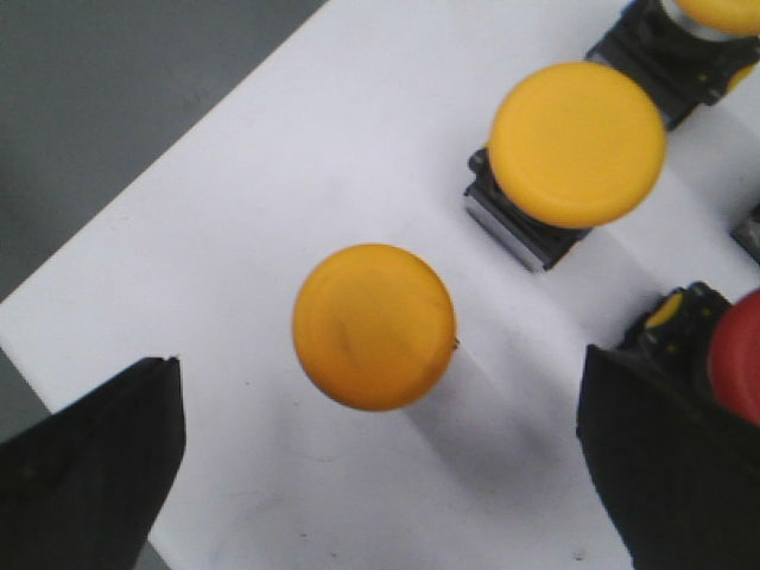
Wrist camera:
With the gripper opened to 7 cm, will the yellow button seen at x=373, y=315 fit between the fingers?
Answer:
yes
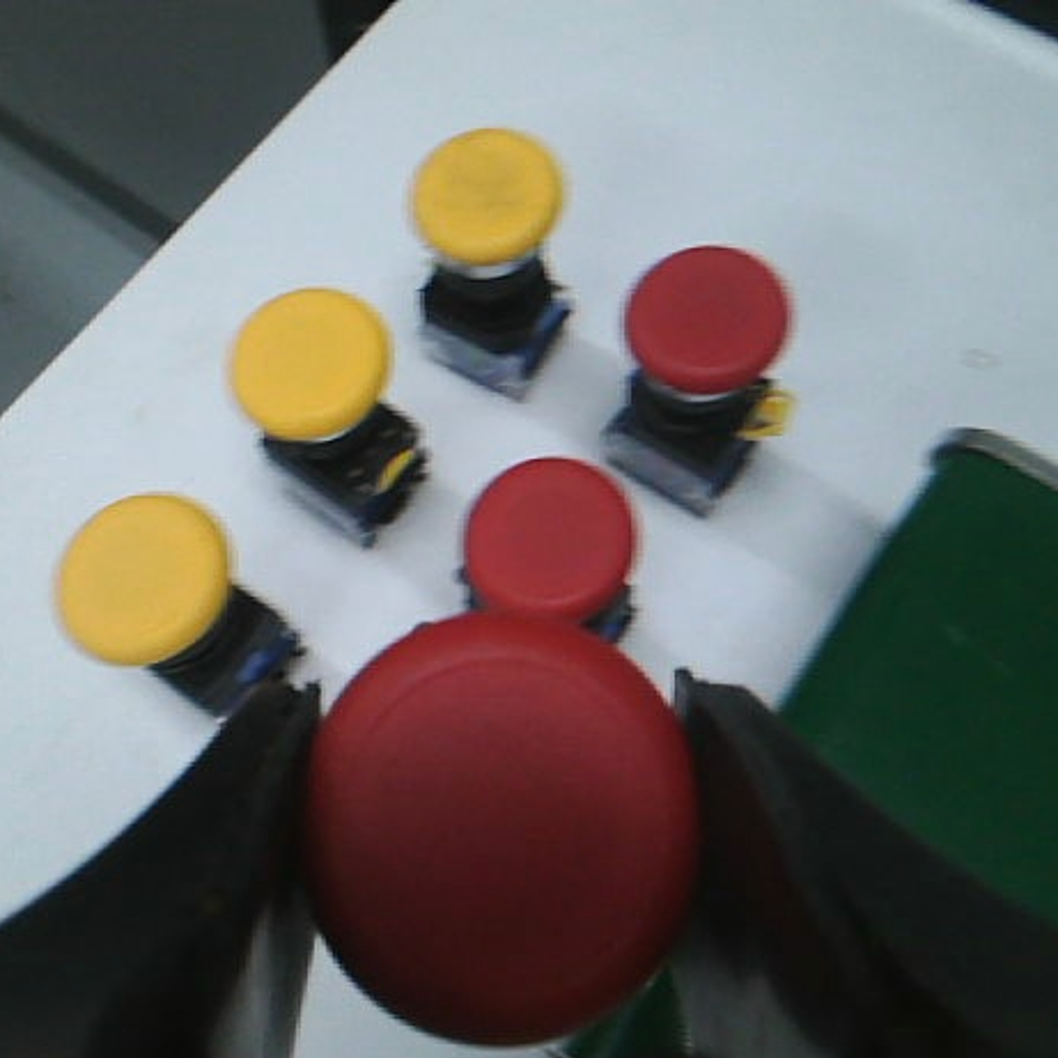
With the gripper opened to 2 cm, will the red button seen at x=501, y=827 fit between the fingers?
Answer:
no
